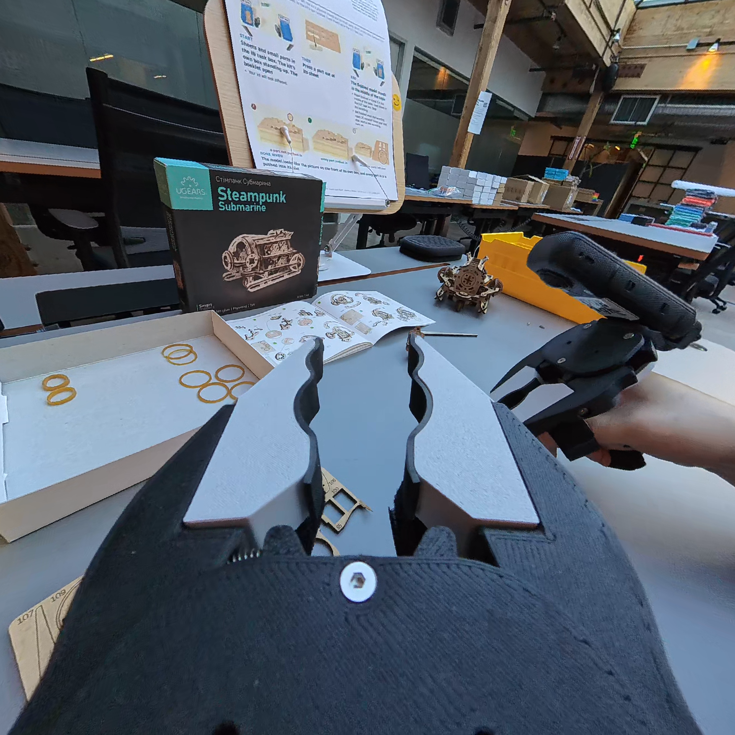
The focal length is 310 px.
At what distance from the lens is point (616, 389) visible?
196 millimetres

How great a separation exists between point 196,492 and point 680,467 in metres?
0.426

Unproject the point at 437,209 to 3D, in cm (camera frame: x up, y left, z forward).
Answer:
(143.3, -63.8, 279.9)

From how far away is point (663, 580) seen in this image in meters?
0.210

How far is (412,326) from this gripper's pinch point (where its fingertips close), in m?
0.315

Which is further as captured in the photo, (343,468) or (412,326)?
(412,326)

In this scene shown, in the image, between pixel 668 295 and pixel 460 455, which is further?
pixel 668 295

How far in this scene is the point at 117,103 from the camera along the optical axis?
81.9cm

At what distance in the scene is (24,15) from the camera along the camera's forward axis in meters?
2.351

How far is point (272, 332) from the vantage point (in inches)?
15.51

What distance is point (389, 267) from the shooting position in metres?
0.725

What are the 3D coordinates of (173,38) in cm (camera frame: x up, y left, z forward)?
(312.3, 183.8, 292.4)

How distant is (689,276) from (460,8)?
18.900 feet

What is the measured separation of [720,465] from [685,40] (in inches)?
336.35

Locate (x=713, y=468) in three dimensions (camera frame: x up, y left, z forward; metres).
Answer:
(-0.068, -0.234, 0.208)

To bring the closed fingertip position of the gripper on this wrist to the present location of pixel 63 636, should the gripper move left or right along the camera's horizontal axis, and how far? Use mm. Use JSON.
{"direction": "left", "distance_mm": 47}

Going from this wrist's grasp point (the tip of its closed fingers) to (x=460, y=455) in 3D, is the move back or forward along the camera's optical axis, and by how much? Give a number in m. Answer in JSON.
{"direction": "back", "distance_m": 0.076}

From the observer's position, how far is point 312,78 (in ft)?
1.471

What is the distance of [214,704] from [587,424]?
9.67 inches

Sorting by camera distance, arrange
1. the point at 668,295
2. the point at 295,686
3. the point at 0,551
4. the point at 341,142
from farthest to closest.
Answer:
the point at 341,142 > the point at 668,295 > the point at 0,551 > the point at 295,686

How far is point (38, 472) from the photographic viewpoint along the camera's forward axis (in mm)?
205

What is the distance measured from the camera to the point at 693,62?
195.67 inches

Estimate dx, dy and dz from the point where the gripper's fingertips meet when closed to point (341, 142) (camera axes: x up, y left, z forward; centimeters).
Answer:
(35.1, 4.1, 34.8)

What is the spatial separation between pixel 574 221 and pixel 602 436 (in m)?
1.895

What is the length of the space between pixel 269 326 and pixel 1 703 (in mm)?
340

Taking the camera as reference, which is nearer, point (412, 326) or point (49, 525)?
point (49, 525)

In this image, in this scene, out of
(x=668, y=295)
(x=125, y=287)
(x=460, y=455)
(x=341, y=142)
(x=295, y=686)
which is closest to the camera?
(x=295, y=686)
